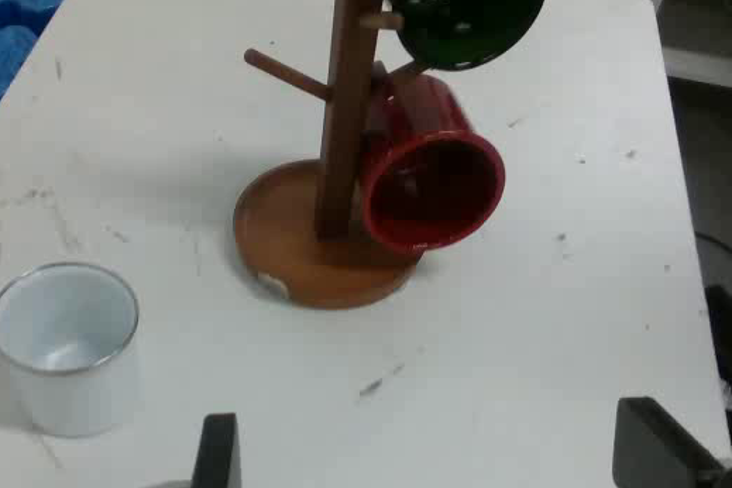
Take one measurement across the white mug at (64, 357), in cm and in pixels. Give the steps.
Physical size ~ 10.7 cm
Edges: (64, 263), (64, 435)
Size in the image = 435 - 263 = 172 px
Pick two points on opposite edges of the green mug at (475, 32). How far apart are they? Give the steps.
Physical size ~ 7.3 cm
Edges: (401, 32), (526, 32)
Size in the image = 526 - 401 = 125 px
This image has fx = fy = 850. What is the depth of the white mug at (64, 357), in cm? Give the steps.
Depth = focal length * physical size / size in the image = 850 * 10.7 / 172 = 52.9 cm
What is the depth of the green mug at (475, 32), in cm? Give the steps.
Depth = focal length * physical size / size in the image = 850 * 7.3 / 125 = 49.6 cm
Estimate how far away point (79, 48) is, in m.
0.788
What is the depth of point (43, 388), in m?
0.491
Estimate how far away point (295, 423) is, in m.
0.556
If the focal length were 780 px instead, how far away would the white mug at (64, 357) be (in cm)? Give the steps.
Depth = focal length * physical size / size in the image = 780 * 10.7 / 172 = 48.5 cm
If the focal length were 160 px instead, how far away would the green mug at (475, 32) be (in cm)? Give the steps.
Depth = focal length * physical size / size in the image = 160 * 7.3 / 125 = 9.3 cm
